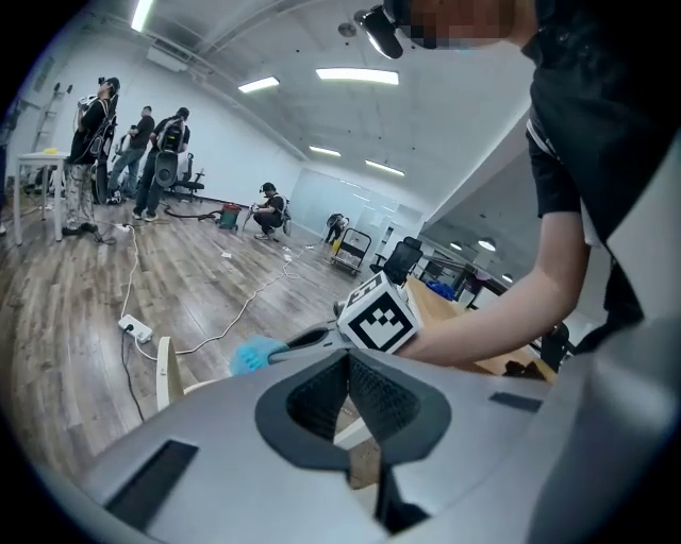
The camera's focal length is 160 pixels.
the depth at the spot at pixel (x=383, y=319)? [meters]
0.17
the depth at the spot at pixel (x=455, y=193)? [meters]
2.16
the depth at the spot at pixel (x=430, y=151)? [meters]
3.34
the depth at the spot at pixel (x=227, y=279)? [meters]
1.29
